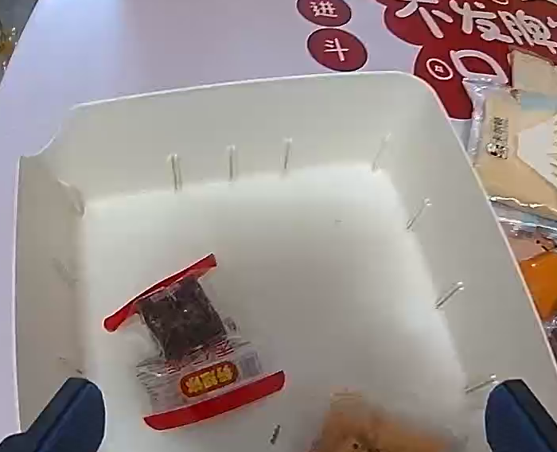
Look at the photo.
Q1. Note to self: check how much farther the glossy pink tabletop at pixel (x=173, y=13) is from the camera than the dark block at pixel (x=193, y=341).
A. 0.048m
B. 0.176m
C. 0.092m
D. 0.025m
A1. B. 0.176m

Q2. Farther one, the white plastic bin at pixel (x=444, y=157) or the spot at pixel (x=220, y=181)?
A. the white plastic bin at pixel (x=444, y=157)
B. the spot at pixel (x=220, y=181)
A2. B. the spot at pixel (x=220, y=181)

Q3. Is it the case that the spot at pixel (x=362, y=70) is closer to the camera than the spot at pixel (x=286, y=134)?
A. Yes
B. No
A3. B. No

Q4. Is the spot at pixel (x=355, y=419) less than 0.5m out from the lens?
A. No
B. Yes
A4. B. Yes

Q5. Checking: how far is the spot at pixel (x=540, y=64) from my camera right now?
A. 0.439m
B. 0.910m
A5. A. 0.439m

